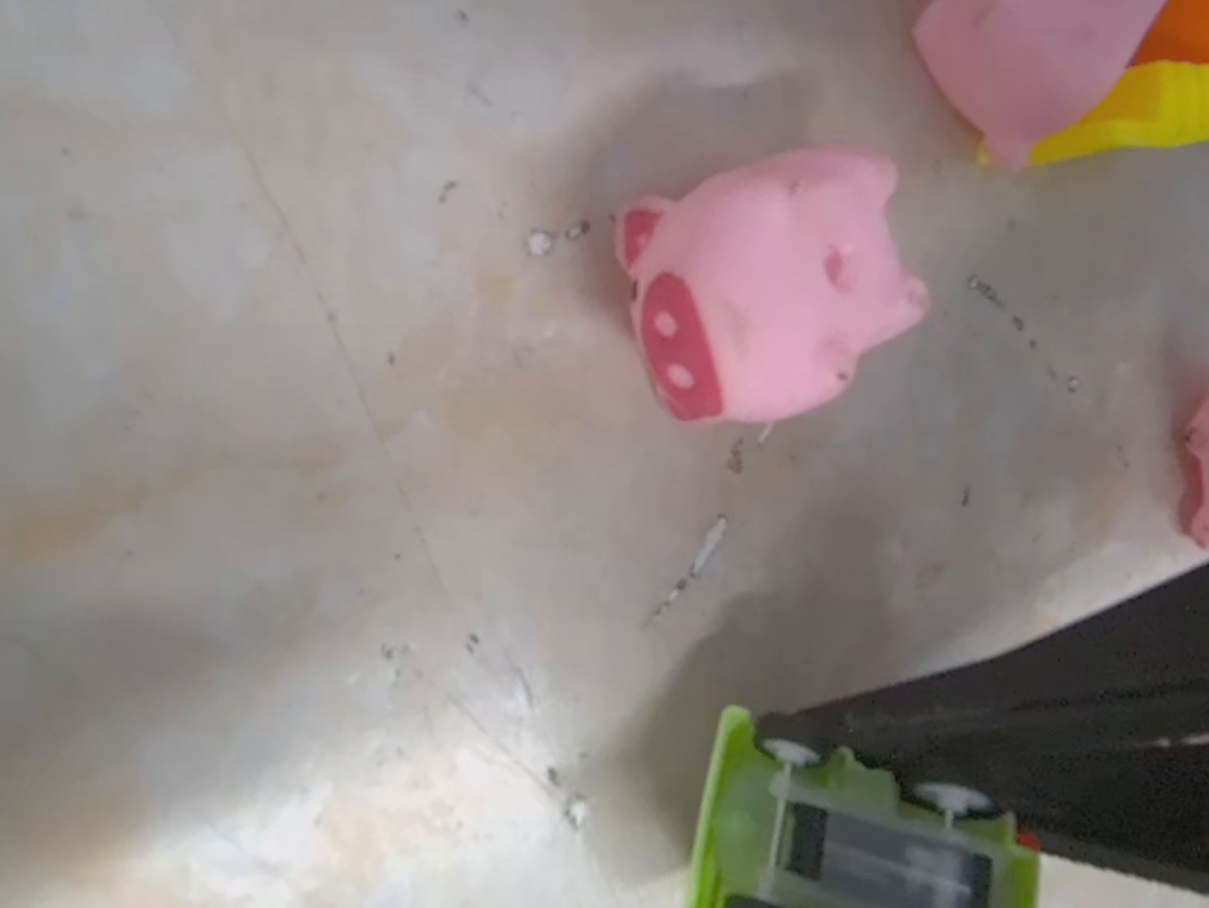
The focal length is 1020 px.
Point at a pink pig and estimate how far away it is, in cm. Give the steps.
Location: (770, 275)
Opposite edges: (745, 166), (806, 410)
Apparent size = sqrt((806 - 745)^2 + (410 - 166)^2) = 252 px
Actual size ≈ 2.9 cm
Distance = focal length * actual size / apparent size = 1020 * 2.9 / 252 = 11.7 cm
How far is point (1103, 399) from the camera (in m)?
0.190
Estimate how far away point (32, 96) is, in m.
0.113
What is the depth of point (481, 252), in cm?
13.6
